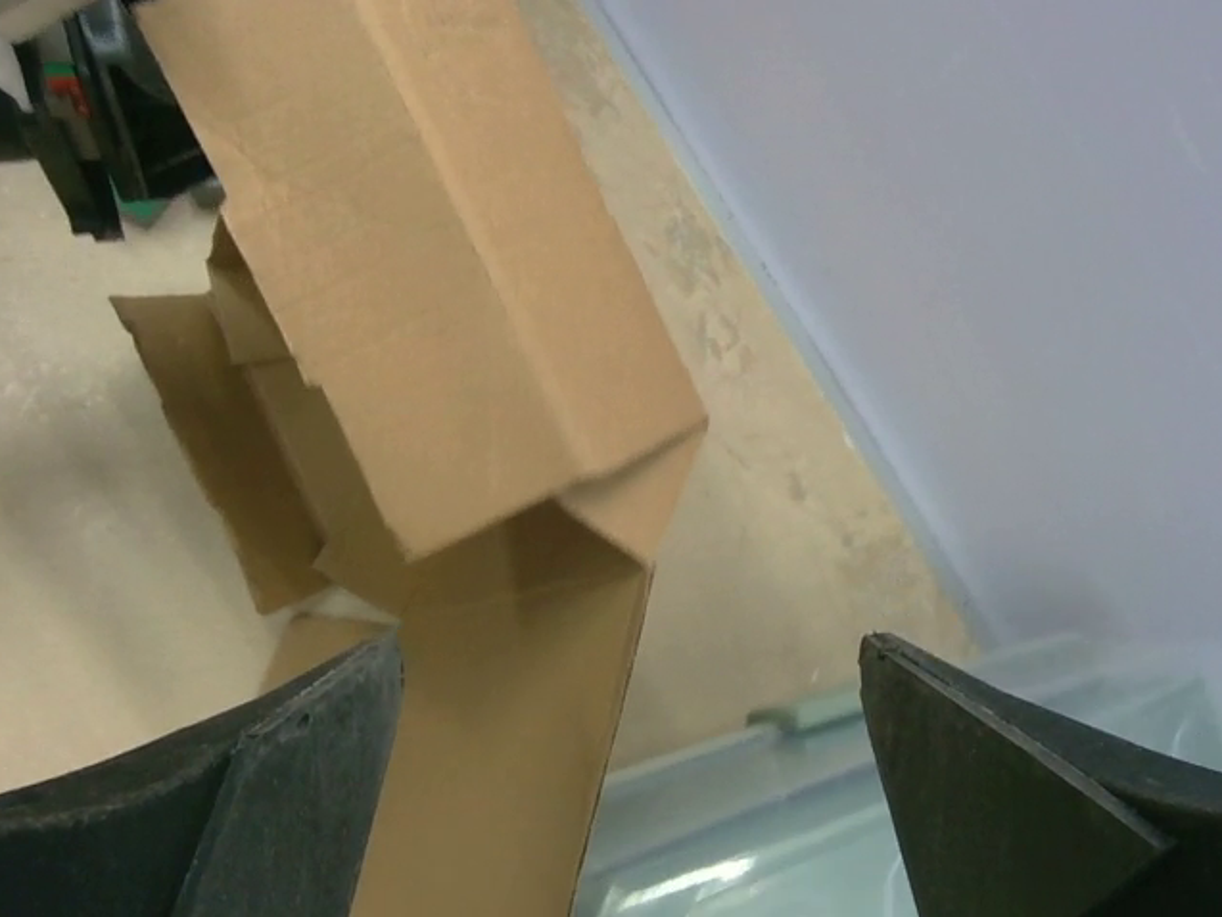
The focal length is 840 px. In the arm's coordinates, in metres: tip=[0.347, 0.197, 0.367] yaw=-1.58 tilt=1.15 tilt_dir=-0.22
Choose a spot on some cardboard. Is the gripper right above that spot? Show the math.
Cardboard: pixel (421, 344)
Where the gripper would land: (359, 689)
Error right in the picture ≈ -0.026 m (measured parallel to the ground, though from here the point appears right of the landing spot)
Error up in the picture ≈ 0.086 m
Picture right, in the arm's axes = (cos(yaw), sin(yaw)) = (cos(-1.58), sin(-1.58)) = (-0.009, -1.000)
Picture up, in the arm's axes = (-sin(yaw), cos(yaw)) = (1.000, -0.009)
Move = error right · picture right + error up · picture up = -0.026 · (-0.009, -1.000) + 0.086 · (1.000, -0.009) = (0.086, 0.025) m
Target = tip + move = (0.347, 0.197) + (0.086, 0.025) = (0.433, 0.222) m
Length of the move = √(0.086² + 0.025²) = 0.090 m
Lined up (within 0.02 m)? 0.090 ≥ 0.02, so no
